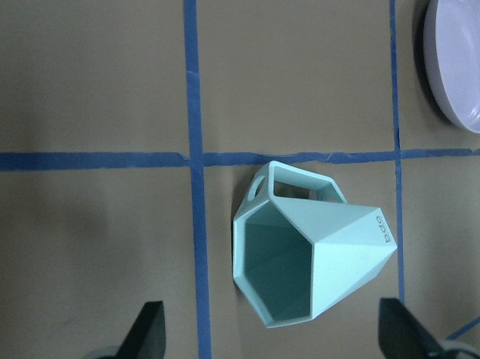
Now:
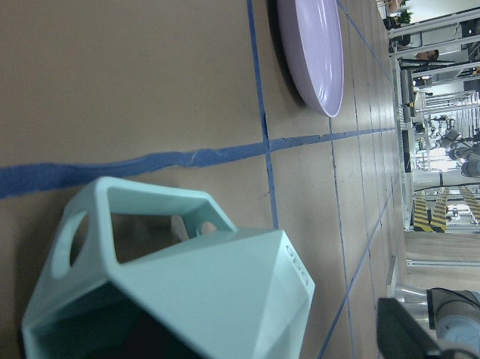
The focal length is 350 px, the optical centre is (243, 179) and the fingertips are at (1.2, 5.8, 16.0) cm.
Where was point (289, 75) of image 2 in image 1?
[434, 97]
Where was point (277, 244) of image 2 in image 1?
[368, 211]
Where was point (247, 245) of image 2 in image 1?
[348, 207]
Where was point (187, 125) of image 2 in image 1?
[327, 136]
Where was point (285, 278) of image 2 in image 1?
[367, 227]
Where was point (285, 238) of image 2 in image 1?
[378, 212]
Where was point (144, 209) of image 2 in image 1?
[292, 181]
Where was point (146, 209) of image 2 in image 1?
[293, 181]
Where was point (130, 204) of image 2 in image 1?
[284, 177]
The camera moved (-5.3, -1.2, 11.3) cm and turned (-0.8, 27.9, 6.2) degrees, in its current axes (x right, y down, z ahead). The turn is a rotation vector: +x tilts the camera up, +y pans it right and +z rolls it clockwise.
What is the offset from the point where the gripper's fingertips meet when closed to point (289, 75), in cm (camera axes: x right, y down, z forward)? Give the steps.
In image 1: (434, 97)
Lens distortion: small
Without the rotation = (434, 97) rotated by (0.8, -27.9, -6.2) degrees = (239, 93)
Shift in x = 239 - 289 = -50 px
Pixels from centre = 239 - 243 = -4 px
Depth = (focal length × move right - pixels from centre × move ahead) / shift = (350 × (-5.3) - (-4) × 11.3) / (-50) = (-1855 - (-45.2)) / (-50) = -1809.8 / (-50) = 36.2 cm
Right of the camera = (x - centre x) × depth / focal length = (289 - 243) × 36.2 / 350 = 4.8 cm
Down from the camera = (y - centre y) × depth / focal length = (75 - 179) × 36.2 / 350 = -10.8 cm
From the fingertips = (right, down, depth) - fingertips = (4.8, -10.8, 36.2) - (1.2, 5.8, 16.0) = (3.6, -16.6, 20.2) cm
Between the fingers? no
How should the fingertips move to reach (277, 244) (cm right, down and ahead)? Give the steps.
In image 1: (368, 211)
Lens distortion: small
Without the rotation = (368, 211) rotated by (0.8, -27.9, -6.2) degrees = (195, 201)
Shift in x = 195 - 277 = -82 px
Pixels from centre = 195 - 243 = -48 px
Depth = (focal length × move right - pixels from centre × move ahead) / shift = (350 × (-5.3) - (-48) × 11.3) / (-82) = (-1855 - (-542.4)) / (-82) = -1312.6 / (-82) = 16.0 cm
Right of the camera = (x - centre x) × depth / focal length = (277 - 243) × 16.0 / 350 = 1.6 cm
Down from the camera = (y - centre y) × depth / focal length = (244 - 179) × 16.0 / 350 = 3.0 cm
From the fingertips = (right, down, depth) - fingertips = (1.6, 3.0, 16.0) - (1.2, 5.8, 16.0) = (0.4, -2.8, 0.0) cm
Between the fingers? no
